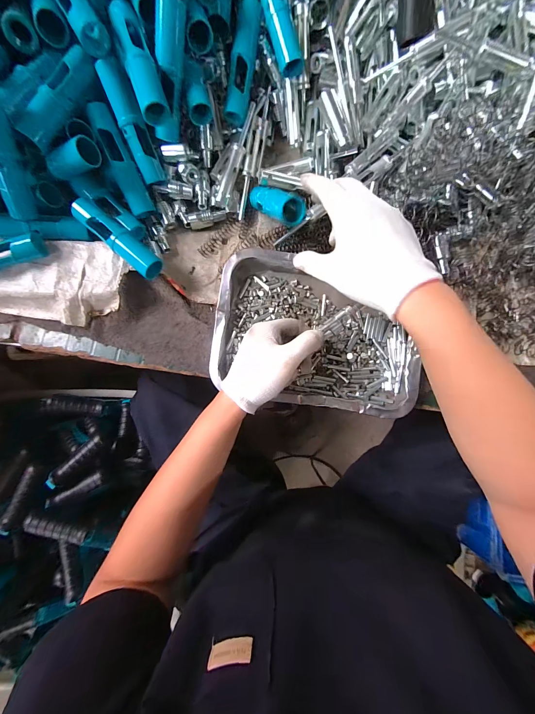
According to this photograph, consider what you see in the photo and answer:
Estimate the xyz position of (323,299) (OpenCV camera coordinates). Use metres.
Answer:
(0.074, -0.076, 0.369)

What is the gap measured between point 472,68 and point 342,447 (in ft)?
2.814

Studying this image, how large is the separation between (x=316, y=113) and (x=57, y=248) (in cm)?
39.4

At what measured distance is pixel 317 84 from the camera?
15.24 inches

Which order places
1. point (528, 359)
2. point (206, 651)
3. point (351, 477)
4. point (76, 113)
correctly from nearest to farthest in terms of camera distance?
point (206, 651)
point (76, 113)
point (528, 359)
point (351, 477)

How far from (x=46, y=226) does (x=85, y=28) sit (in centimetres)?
20.8

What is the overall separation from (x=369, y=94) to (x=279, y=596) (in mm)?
599

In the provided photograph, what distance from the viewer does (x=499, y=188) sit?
1.177 ft

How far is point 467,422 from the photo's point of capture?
27.1 cm

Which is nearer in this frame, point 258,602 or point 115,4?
point 258,602

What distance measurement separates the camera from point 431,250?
0.377 m

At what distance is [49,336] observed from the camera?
381mm

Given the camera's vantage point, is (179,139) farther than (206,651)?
Yes

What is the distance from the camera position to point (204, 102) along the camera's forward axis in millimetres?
333

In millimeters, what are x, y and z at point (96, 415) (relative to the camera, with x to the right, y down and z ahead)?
(-327, 111, 532)

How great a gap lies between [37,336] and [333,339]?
402mm

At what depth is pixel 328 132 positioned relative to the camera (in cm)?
36.9

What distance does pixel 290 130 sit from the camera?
0.390 meters

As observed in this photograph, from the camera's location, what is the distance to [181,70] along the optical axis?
1.053ft

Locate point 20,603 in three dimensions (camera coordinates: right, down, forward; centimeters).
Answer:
(-43.3, 43.1, 48.6)

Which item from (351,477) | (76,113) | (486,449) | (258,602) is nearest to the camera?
(258,602)

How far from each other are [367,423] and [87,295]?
2.717 ft

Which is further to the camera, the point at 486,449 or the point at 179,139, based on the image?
the point at 179,139
